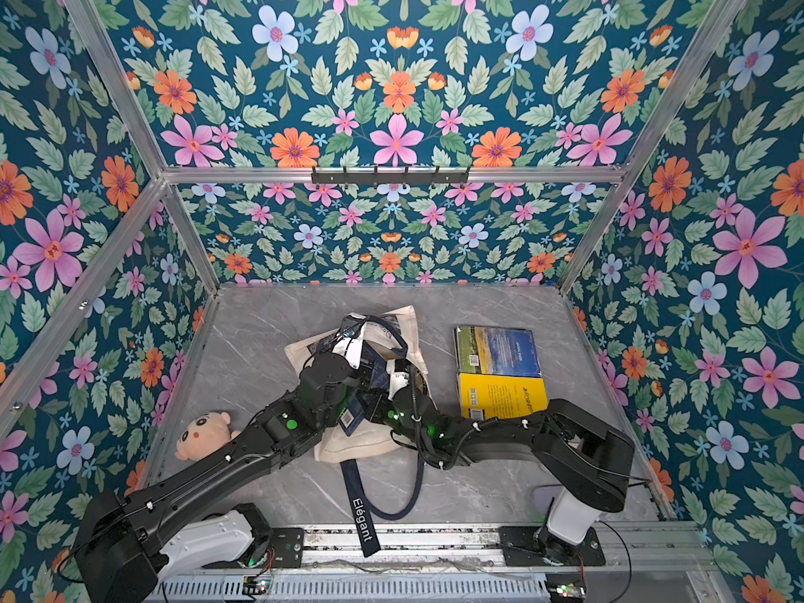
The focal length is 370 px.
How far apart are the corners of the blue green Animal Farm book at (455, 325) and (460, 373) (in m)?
0.138
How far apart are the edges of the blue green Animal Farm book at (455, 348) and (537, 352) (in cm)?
22.0
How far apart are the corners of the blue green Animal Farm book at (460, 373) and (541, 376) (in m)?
0.209
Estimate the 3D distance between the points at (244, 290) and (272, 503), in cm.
68.6
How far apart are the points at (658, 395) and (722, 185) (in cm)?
47.6
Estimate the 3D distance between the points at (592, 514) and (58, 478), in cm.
90.5
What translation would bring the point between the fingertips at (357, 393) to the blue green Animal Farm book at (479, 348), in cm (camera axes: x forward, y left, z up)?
14.3, -32.5, 9.2
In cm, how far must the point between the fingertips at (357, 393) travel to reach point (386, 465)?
18.4
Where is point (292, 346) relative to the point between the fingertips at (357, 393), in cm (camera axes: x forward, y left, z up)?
5.4, 16.1, 10.5
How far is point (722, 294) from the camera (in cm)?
72.0
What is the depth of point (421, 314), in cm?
115.9
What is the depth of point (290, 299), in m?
1.195
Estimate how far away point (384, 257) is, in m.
1.185
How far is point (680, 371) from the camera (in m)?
0.824
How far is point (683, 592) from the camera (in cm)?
71.5
